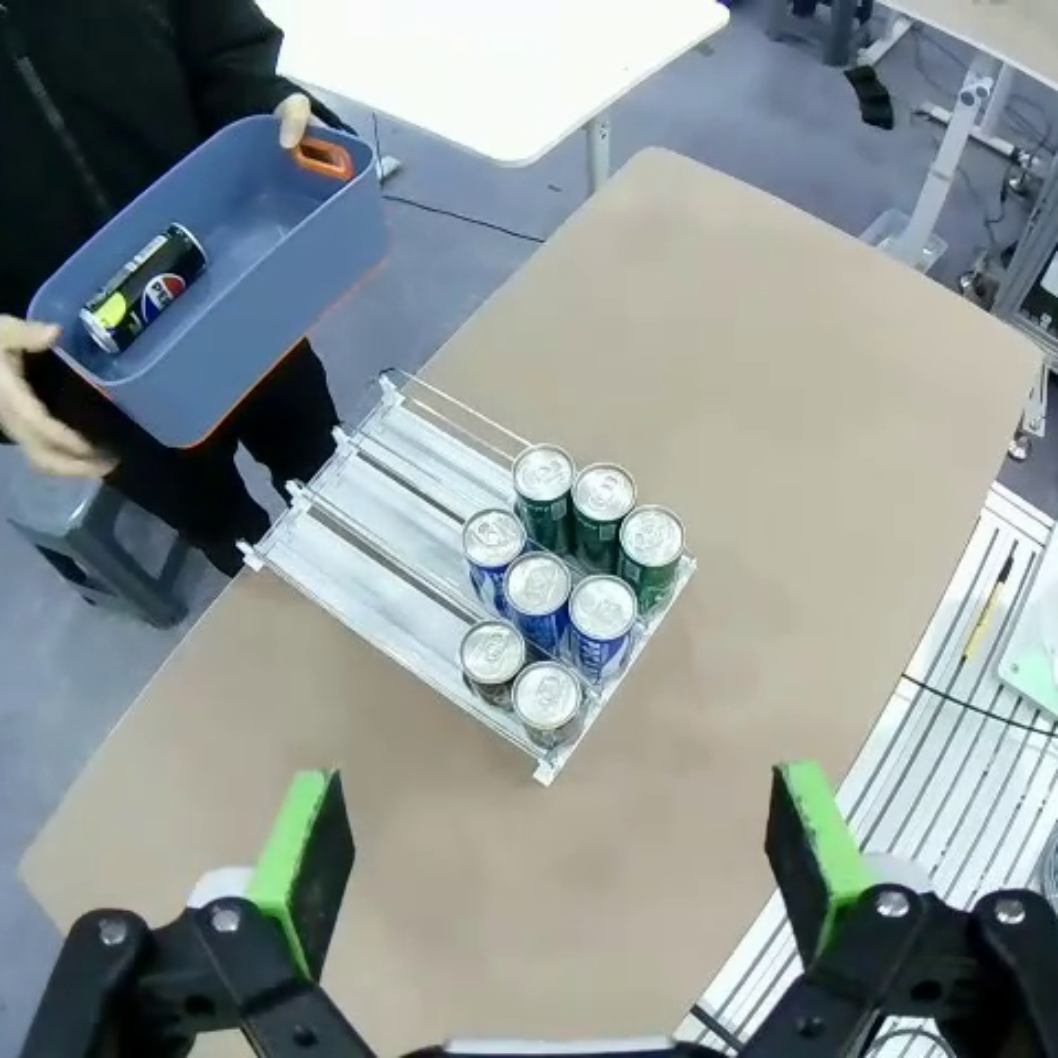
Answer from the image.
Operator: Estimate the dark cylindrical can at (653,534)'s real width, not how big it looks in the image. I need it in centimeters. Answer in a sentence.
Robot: The dark cylindrical can at (653,534) measures 4.4 centimeters across.
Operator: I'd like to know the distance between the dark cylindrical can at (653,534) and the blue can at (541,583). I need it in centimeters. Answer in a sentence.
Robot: The straight-line distance between the dark cylindrical can at (653,534) and the blue can at (541,583) is 9.5 centimeters.
